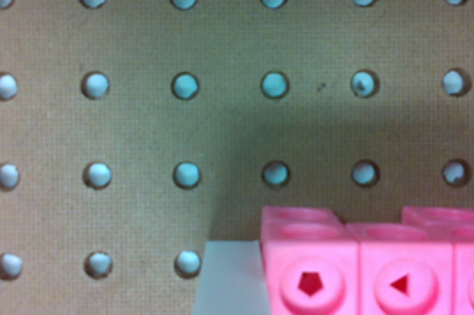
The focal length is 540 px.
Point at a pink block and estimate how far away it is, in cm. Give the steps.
Position in the image: (406, 264)
Edge pixels: (360, 277), (451, 277)
Size in pixels = 451 - 360 = 91 px
Real size ≈ 2.0 cm
Distance from the camera = focal length * real size / size in pixels = 540 * 2.0 / 91 = 11.9 cm
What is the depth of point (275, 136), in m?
0.153
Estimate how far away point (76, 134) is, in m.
0.152
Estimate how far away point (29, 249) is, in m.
0.153
